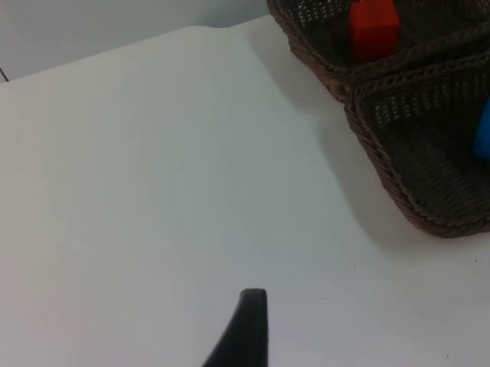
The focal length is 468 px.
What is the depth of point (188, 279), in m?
0.45
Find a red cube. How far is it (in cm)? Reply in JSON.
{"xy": [374, 29], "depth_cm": 54.3}
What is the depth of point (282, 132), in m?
0.55
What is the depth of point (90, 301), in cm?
45.0
